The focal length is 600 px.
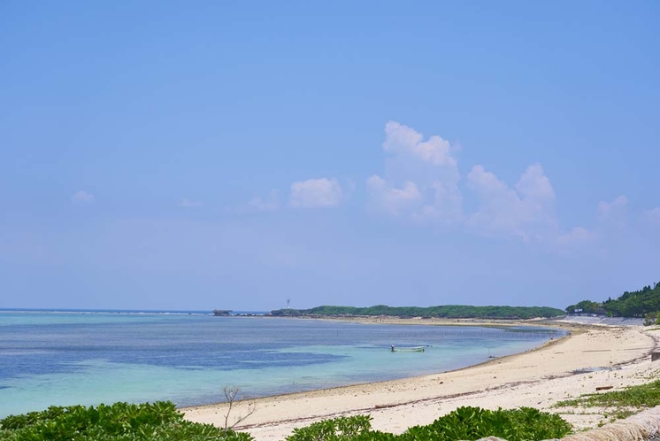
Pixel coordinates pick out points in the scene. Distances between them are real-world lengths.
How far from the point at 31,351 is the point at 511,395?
2211 inches

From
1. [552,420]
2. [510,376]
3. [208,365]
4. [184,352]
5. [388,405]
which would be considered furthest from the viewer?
[184,352]

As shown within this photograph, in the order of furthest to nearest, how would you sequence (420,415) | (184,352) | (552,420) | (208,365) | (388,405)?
(184,352) > (208,365) > (388,405) > (420,415) > (552,420)

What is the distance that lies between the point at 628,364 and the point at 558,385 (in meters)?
13.1

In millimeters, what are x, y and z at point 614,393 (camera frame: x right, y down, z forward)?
(7823, 4757, 16594)

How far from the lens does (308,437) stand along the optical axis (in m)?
8.93

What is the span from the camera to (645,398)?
14.7m

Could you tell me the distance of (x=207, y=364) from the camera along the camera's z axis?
164 feet

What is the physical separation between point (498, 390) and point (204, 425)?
79.1 ft

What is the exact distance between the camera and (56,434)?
7.12 metres

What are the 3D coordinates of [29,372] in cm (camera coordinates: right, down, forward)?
(-2203, 1113, 4425)

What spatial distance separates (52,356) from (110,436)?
186 feet

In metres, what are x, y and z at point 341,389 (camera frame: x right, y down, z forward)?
(0.68, 9.59, 34.34)

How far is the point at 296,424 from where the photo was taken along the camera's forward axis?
68.3 ft

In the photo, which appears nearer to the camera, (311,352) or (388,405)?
(388,405)

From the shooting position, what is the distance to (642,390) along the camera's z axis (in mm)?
16141

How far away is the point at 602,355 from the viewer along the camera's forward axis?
47.7 metres

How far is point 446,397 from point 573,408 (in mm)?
12674

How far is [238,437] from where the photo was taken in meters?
7.32

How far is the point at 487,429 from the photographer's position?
7.55m

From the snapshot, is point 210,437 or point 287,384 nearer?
point 210,437

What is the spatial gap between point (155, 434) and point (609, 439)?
500 cm

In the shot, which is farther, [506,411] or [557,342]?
[557,342]
